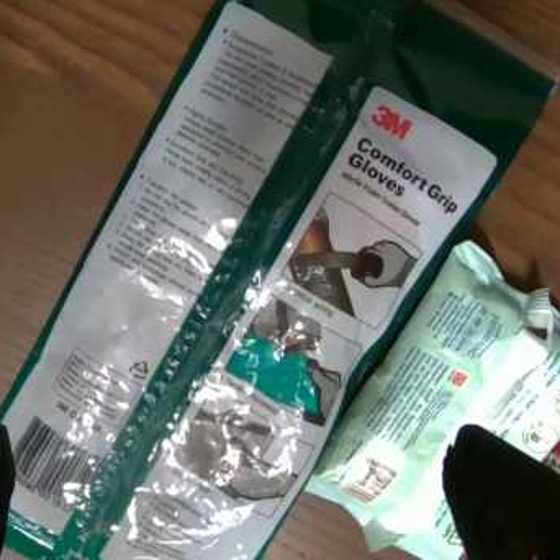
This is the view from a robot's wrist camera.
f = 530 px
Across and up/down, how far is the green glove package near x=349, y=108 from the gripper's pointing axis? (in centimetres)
Go 5.0 centimetres right and 3.5 centimetres up.

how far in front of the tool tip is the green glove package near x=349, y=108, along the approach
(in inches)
Still 5.8 inches.

